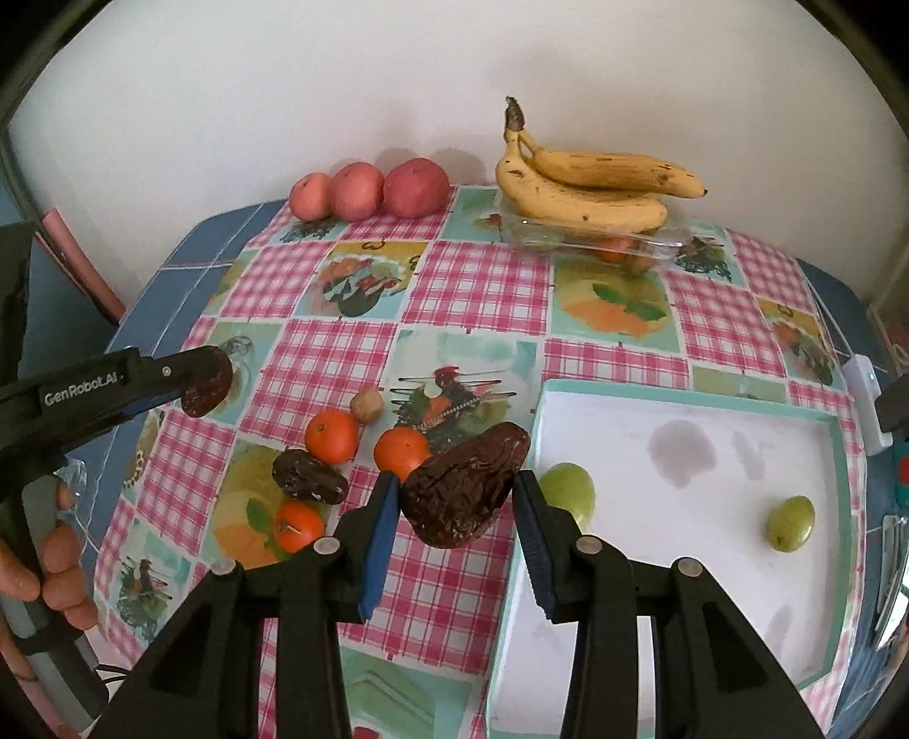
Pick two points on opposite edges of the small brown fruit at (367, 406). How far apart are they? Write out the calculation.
Real size ≈ 2.5 cm
Endpoints: (352, 414), (383, 398)
Size in the image = √((383 - 352)² + (414 - 398)²) = 35 px
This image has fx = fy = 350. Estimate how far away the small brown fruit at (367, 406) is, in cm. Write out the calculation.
Distance = focal length × real size / size in the image = 350 × 2.5 / 35 = 25.0 cm
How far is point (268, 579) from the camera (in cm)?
6.6
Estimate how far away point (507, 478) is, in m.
0.117
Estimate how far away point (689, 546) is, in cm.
17.8
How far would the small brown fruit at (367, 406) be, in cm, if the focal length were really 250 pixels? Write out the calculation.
Distance = focal length × real size / size in the image = 250 × 2.5 / 35 = 17.9 cm
